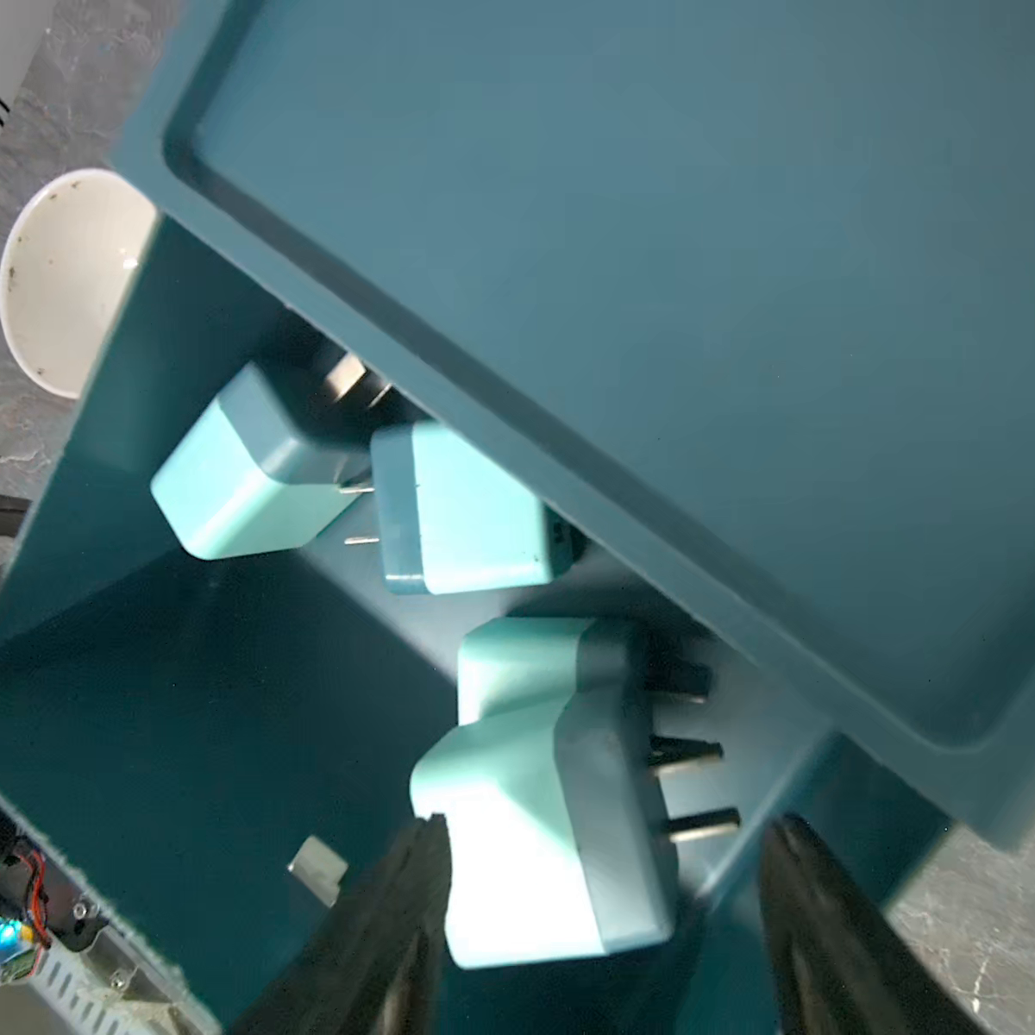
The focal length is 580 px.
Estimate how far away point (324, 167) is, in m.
0.102
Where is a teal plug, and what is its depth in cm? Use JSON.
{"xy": [249, 486], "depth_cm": 13.8}
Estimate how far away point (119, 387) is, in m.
0.130
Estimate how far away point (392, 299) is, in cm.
10.0
